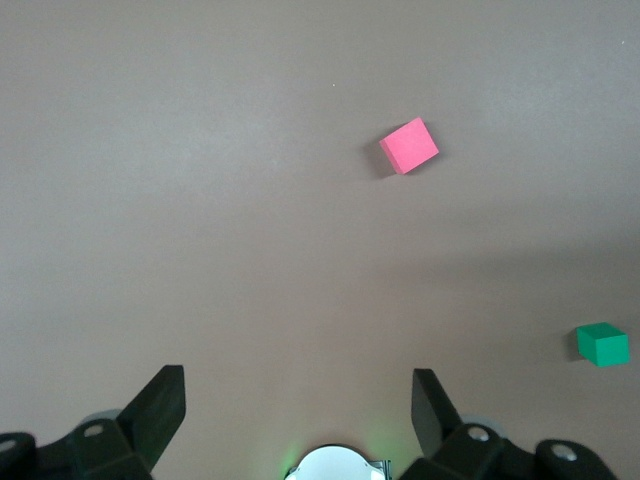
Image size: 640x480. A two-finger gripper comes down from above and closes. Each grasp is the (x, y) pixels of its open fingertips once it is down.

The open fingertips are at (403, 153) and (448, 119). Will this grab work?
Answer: No

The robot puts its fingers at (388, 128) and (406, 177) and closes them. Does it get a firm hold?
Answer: Yes

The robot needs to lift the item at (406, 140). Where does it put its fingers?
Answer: [[384, 161], [431, 132]]

